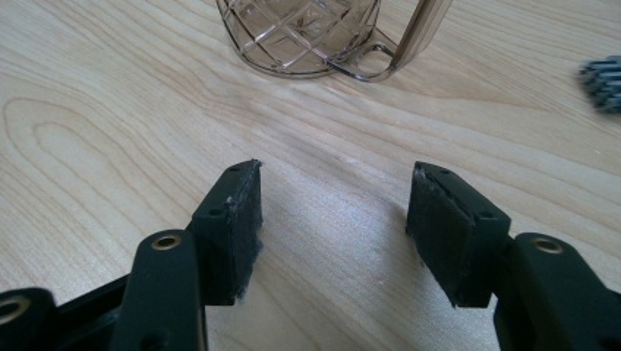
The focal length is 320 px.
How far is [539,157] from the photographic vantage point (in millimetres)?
122

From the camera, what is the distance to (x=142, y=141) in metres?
0.124

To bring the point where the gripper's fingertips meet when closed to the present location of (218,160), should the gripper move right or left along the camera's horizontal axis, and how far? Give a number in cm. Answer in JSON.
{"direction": "left", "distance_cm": 4.3}

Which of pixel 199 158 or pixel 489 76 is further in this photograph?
pixel 489 76

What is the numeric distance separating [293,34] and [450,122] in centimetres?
7.2

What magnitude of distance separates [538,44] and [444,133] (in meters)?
0.080

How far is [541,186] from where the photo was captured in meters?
0.116

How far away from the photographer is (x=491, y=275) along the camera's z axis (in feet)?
0.229

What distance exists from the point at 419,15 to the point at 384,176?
0.055m

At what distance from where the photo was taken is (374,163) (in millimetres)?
120

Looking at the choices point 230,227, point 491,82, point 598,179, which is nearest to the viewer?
point 230,227

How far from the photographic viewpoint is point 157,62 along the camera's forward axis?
14.7 cm

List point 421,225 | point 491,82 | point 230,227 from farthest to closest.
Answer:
point 491,82
point 421,225
point 230,227

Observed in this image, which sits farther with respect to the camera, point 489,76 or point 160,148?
point 489,76

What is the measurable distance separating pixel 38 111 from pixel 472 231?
6.50 inches

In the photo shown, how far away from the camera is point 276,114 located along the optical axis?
13.1 centimetres

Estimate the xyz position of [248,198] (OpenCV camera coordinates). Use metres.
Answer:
(-0.016, 0.006, 0.081)

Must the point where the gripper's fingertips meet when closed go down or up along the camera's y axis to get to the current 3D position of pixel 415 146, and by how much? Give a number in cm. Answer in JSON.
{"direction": "up", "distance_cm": 1.8}

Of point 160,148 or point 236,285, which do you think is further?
point 160,148

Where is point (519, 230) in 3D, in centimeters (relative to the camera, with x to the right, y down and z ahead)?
(7.1, 1.9, 10.7)

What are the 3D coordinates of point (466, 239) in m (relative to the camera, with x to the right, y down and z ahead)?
(0.033, 0.014, 0.068)

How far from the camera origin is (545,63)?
148 mm

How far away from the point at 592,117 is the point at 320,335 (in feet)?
0.464

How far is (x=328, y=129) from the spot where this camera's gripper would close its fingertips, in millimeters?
29

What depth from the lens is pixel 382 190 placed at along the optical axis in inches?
4.50

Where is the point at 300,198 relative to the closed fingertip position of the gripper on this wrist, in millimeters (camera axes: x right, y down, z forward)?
(-12, 2, 0)

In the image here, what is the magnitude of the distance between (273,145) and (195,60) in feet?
0.202
